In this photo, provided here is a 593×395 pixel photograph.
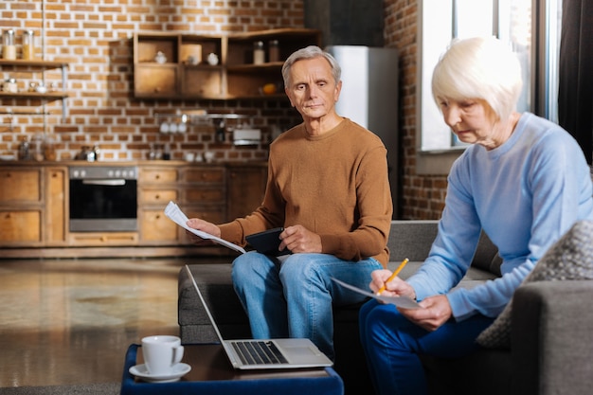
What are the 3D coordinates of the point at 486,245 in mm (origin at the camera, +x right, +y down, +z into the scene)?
(834, 212, 3551)

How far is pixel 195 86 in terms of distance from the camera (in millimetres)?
7871

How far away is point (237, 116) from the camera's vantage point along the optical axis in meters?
8.10

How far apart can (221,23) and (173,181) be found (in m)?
1.75

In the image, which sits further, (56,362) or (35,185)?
(35,185)

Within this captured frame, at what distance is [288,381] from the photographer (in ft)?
5.45

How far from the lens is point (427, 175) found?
20.2ft

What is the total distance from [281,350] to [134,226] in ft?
18.8

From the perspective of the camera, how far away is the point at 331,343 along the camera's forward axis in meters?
2.52

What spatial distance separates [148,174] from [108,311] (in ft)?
9.54

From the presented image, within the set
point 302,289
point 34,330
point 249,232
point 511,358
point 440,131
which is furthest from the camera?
point 440,131

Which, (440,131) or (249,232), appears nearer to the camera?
(249,232)

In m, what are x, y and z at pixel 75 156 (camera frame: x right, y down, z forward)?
(-2.17, -0.40, 7.92)

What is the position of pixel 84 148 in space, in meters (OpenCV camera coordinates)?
(-2.05, -0.48, 7.83)

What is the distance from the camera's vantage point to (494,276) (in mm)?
3344

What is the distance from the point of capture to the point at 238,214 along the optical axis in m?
7.56

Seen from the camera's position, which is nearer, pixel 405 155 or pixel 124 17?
pixel 405 155

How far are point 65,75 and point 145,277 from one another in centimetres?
269

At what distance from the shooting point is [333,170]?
109 inches

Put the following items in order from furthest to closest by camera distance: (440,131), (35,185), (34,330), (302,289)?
1. (35,185)
2. (440,131)
3. (34,330)
4. (302,289)

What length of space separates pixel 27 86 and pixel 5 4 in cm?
81

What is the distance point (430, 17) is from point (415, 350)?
178 inches

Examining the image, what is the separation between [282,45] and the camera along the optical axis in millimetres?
8023
